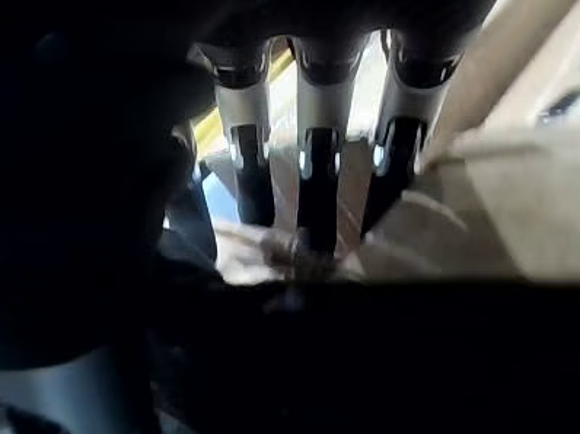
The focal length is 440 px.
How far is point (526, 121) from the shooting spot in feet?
0.449

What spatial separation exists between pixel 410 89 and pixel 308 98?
0.095 feet

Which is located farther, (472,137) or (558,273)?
(472,137)

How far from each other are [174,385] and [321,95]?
0.259 ft

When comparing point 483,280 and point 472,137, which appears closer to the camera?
point 483,280

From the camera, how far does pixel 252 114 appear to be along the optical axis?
126 mm

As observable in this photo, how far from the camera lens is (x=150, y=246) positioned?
6.4 cm

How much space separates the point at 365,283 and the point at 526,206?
0.035 metres

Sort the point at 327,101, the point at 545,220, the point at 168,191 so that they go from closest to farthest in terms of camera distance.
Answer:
the point at 168,191 < the point at 545,220 < the point at 327,101

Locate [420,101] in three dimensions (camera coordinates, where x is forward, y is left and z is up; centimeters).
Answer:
(10.6, -3.0, 2.7)

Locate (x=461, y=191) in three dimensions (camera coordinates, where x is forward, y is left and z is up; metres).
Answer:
(0.101, -0.039, 0.006)

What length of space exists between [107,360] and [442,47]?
8.0 centimetres

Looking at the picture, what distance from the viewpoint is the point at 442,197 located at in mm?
103

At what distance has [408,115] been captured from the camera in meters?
0.111

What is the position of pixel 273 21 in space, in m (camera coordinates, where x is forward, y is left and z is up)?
(0.069, 0.003, 0.029)

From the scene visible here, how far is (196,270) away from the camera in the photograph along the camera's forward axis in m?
0.096

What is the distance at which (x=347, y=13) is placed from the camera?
0.229 ft

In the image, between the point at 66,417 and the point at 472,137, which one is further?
the point at 472,137

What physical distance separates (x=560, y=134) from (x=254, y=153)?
77 millimetres

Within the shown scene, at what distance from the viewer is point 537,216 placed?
0.280ft

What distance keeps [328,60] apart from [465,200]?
0.145ft

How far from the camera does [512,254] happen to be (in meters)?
0.082

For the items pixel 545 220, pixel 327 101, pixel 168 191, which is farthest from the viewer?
pixel 327 101
